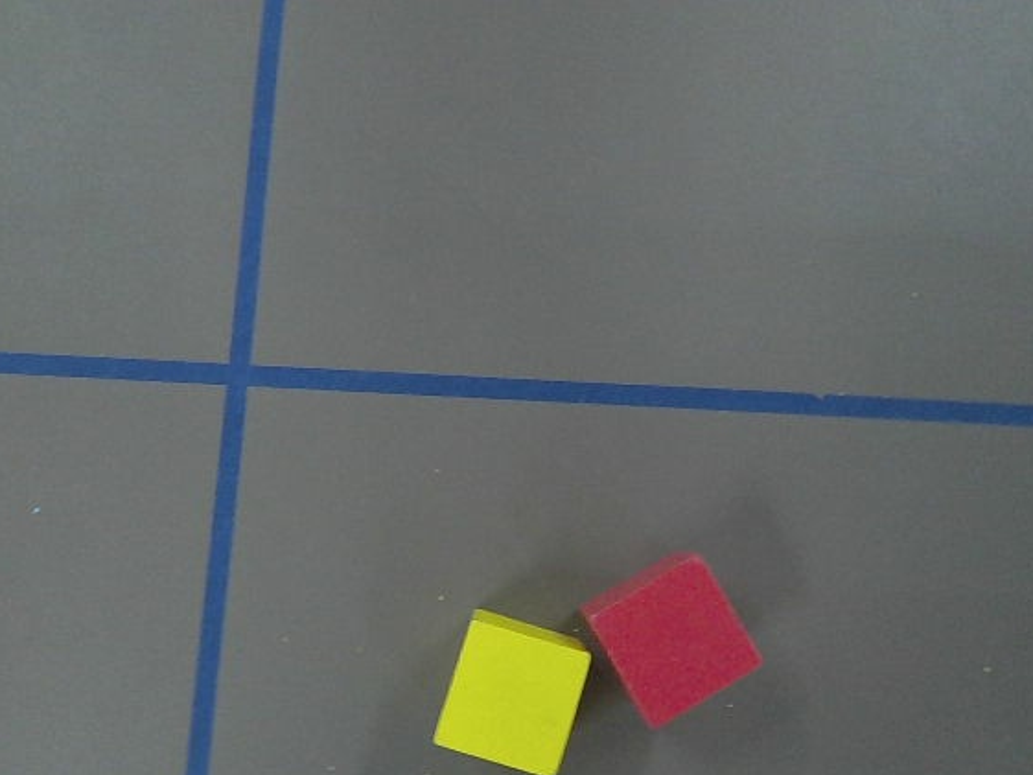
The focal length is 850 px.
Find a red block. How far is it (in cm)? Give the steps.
Position in the image: (669, 628)
Opposite edges: (638, 577), (707, 696)
Span in pixels = √((707 - 638)² + (696 - 577)²) = 138 px
True span ≈ 5.0 cm
Depth = focal length × true span / span in pixels = 850 × 5.0 / 138 = 30.8 cm
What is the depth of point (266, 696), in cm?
37.0
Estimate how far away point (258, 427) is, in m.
0.38
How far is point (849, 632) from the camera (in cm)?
36.8
